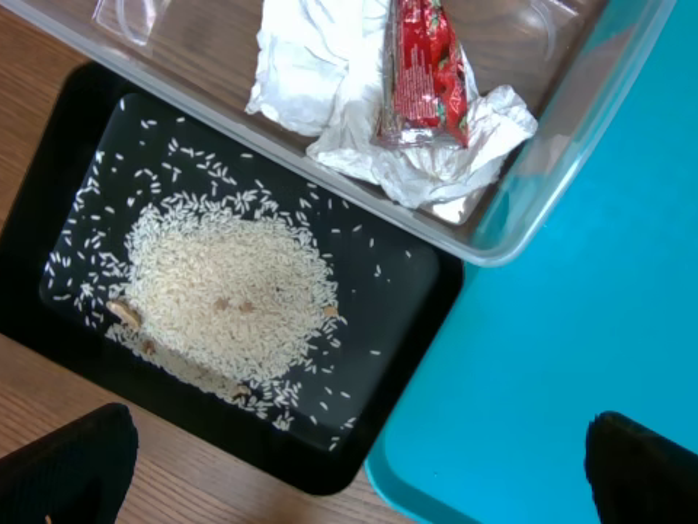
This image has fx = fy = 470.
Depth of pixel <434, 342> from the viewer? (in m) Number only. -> 0.327
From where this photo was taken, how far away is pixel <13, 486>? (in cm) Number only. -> 6.4
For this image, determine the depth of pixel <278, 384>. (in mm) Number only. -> 336
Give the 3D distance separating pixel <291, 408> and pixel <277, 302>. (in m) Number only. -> 0.078
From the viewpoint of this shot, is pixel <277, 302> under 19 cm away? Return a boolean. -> False
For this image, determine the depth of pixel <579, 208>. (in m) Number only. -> 0.309
